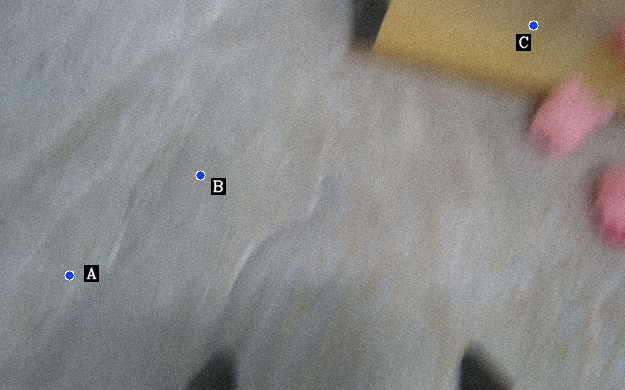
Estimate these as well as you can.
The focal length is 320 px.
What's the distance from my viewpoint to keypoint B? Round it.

0.15 m.

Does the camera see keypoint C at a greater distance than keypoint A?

Yes.

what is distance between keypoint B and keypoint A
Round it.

0.06 m.

